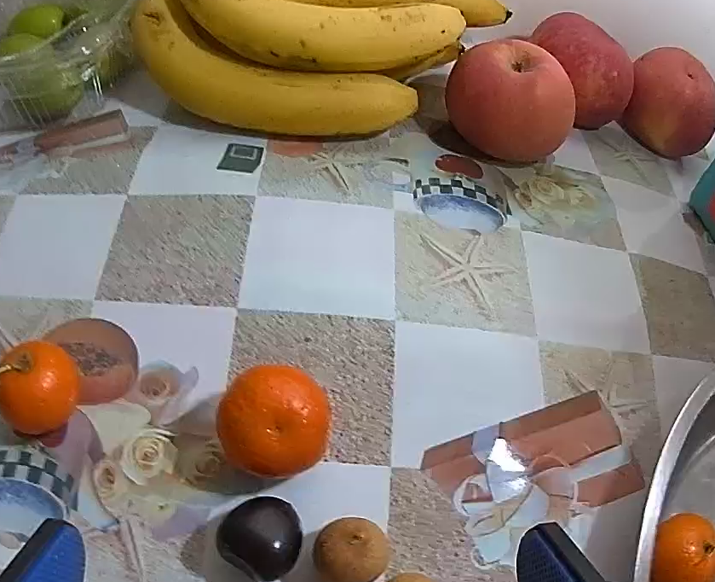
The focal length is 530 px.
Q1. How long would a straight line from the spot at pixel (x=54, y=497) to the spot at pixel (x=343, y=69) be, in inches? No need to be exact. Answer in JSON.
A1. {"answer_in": 10}

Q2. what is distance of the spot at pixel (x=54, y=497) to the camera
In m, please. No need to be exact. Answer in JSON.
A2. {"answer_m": 0.17}

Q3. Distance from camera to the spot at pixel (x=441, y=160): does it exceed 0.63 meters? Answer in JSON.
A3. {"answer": false}

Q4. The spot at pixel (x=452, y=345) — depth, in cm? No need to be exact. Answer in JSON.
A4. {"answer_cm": 22}

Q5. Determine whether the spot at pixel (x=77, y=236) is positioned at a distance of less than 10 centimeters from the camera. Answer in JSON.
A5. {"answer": false}

